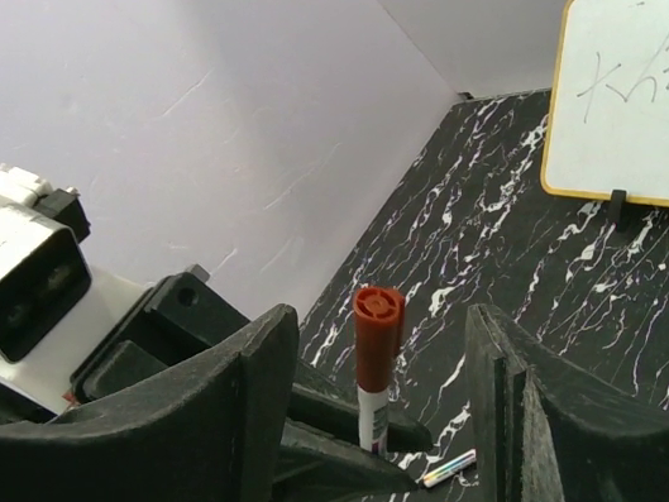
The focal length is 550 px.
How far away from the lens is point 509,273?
57.5cm

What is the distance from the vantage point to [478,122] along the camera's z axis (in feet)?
2.705

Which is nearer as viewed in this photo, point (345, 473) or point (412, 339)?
point (345, 473)

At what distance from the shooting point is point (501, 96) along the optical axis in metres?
0.822

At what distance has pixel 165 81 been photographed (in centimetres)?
76.2

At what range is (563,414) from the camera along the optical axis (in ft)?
0.218

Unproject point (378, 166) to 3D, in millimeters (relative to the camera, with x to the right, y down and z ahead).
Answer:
(76, -141, 912)

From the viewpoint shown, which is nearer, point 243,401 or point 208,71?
point 243,401

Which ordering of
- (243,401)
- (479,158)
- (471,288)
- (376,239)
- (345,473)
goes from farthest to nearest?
(376,239) > (479,158) > (471,288) > (345,473) > (243,401)

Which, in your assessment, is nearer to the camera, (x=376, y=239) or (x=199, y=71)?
(x=199, y=71)

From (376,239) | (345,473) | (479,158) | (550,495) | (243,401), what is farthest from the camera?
(376,239)

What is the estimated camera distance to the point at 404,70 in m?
0.910

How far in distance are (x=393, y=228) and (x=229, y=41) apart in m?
0.350

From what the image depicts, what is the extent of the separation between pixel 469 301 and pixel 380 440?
42.1 centimetres

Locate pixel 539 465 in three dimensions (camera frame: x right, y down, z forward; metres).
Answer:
(0.028, 0.029, 0.070)

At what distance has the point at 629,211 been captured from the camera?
1.634ft

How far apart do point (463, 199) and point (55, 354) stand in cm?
58.8

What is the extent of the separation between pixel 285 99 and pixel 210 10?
0.152 metres

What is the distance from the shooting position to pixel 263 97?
81.9 cm

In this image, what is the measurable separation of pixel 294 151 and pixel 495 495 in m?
0.775

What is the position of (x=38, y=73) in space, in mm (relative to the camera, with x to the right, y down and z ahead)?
(-348, -212, 703)

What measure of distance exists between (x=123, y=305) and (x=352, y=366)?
1.565 feet

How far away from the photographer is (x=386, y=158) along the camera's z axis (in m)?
0.916
